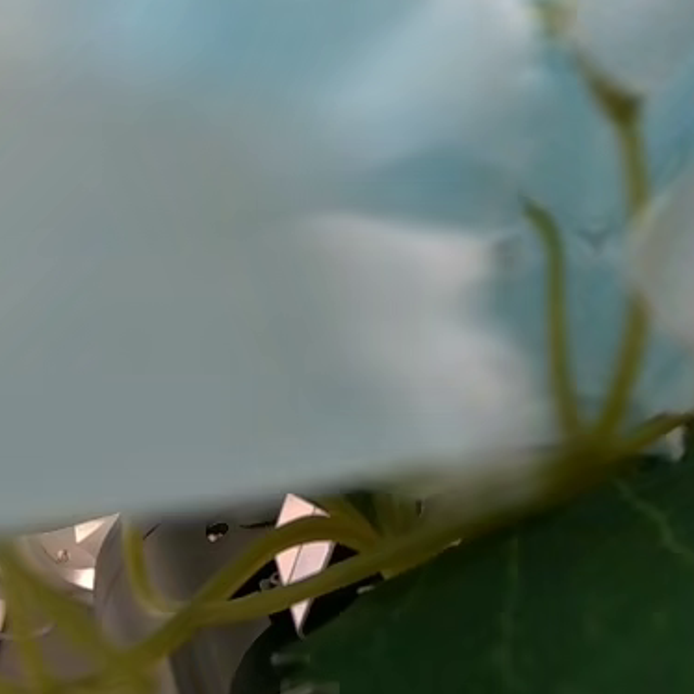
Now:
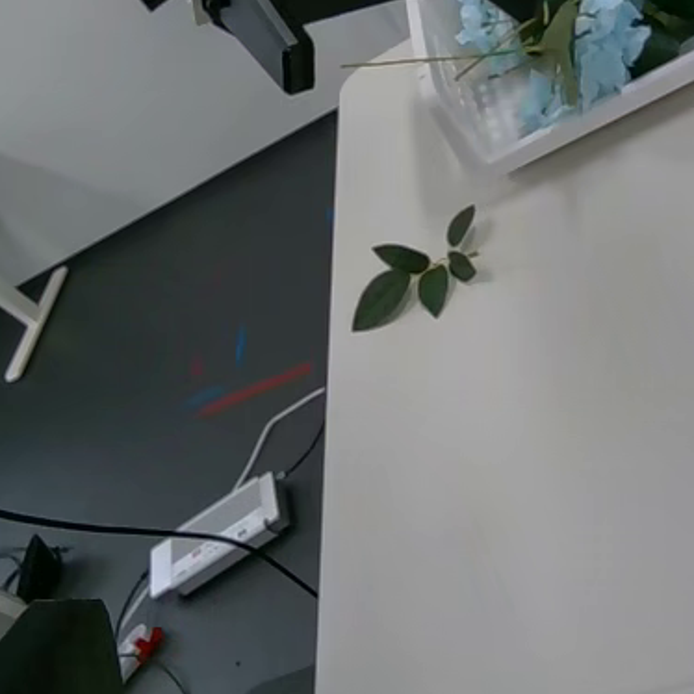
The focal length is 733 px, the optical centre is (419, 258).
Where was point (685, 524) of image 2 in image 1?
out of view
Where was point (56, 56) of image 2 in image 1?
out of view
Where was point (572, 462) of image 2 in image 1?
out of view
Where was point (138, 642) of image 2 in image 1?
out of view
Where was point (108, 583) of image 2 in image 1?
out of view
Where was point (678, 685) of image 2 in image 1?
out of view
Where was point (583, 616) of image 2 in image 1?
out of view
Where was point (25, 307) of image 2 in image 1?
out of view
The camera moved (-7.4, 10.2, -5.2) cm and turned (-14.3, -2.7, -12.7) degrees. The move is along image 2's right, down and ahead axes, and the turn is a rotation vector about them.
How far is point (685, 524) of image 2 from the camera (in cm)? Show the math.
In image 1: out of view, so can't triangulate
Depth ~ 43.1 cm
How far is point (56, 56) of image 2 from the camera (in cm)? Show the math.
In image 1: out of view, so can't triangulate
Depth ~ 262.6 cm
